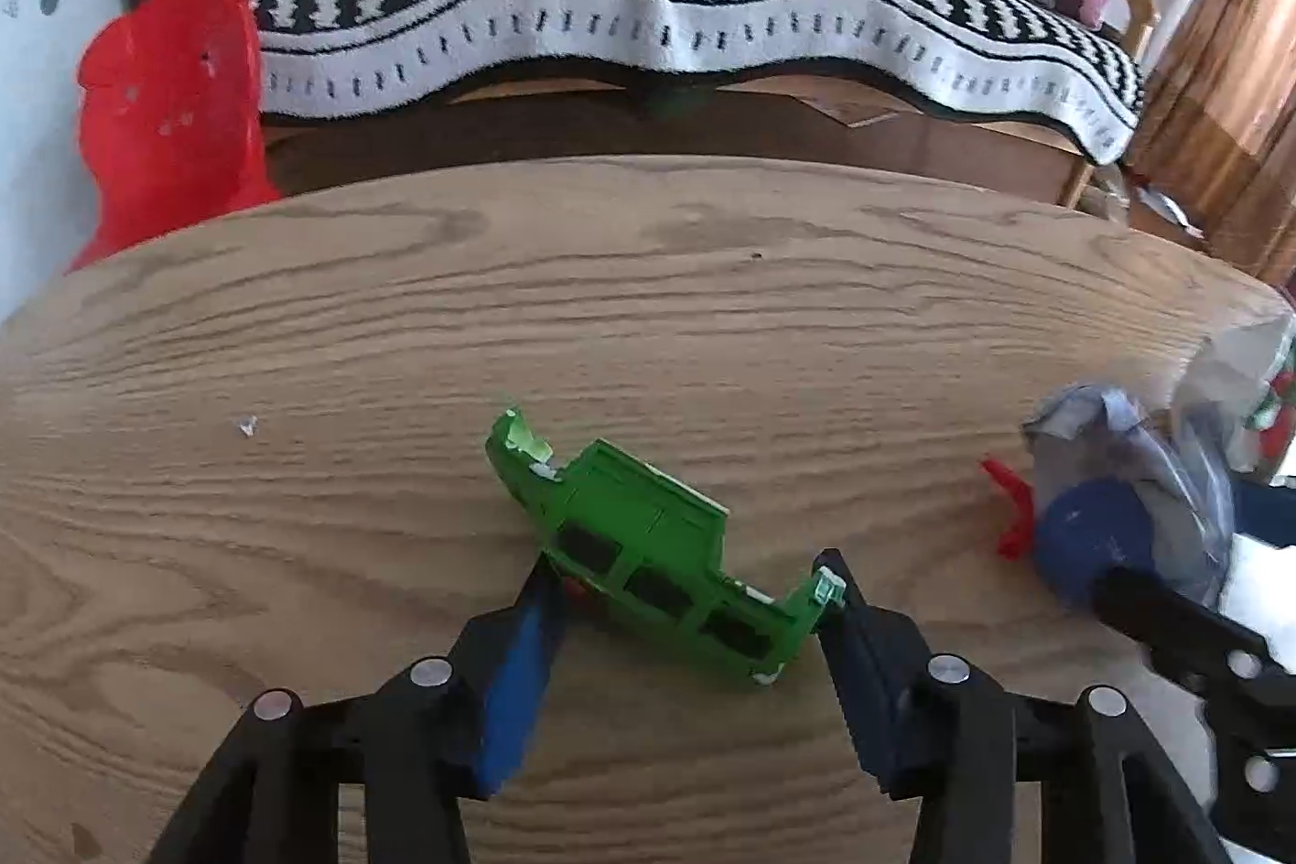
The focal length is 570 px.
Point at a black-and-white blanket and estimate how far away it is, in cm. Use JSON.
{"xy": [682, 12], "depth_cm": 53.3}
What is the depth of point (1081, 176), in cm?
86.5
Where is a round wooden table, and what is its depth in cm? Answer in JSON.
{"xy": [592, 307], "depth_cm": 17.5}
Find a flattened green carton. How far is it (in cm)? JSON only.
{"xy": [646, 552], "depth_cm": 9.6}
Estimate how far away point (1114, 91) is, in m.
0.622
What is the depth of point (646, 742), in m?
0.109
